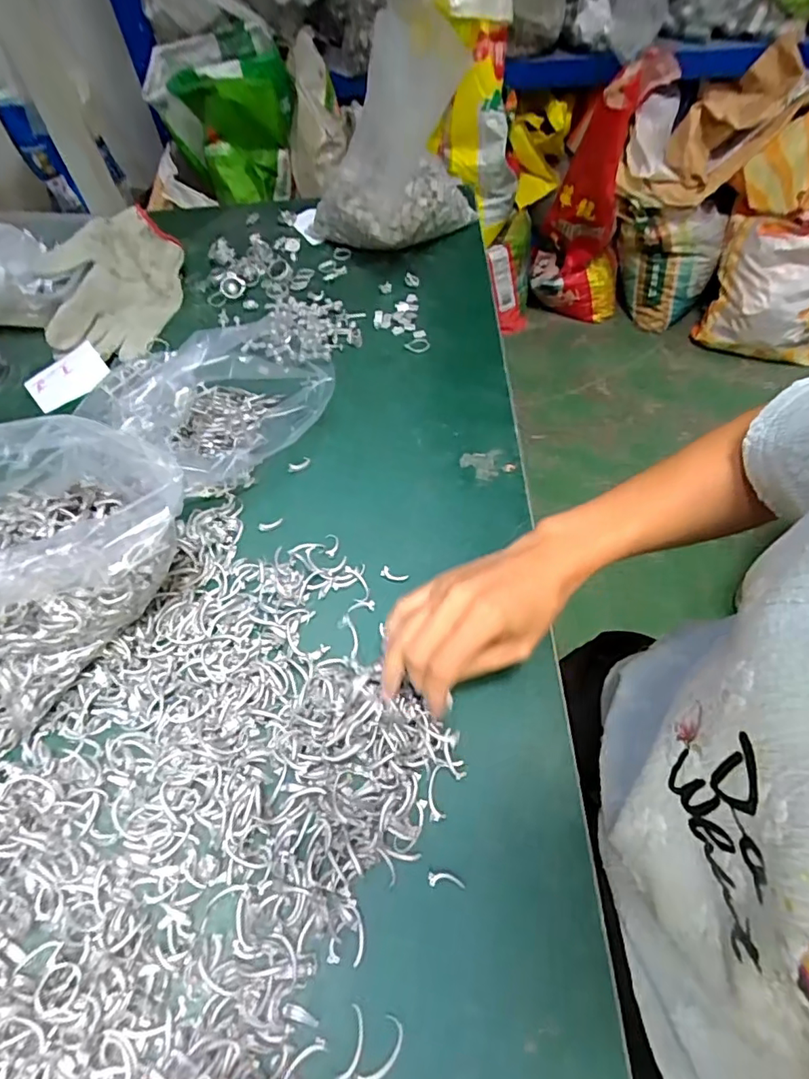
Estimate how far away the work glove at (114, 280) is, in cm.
57.9
